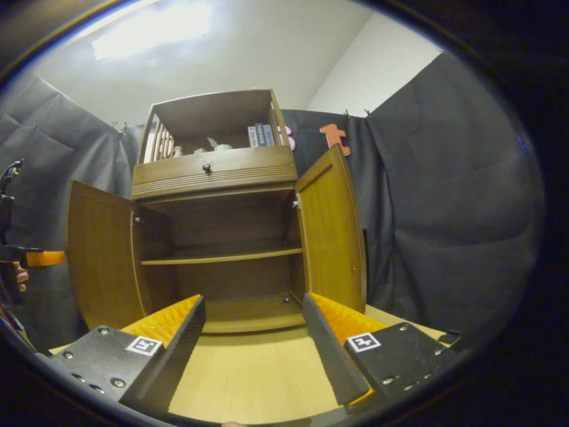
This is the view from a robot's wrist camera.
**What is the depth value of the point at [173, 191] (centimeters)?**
48.5cm

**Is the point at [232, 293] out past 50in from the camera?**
Nope

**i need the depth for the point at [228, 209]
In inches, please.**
33.4in

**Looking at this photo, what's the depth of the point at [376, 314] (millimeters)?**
622mm

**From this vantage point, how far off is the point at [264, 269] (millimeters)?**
882mm

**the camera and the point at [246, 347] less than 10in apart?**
Nope

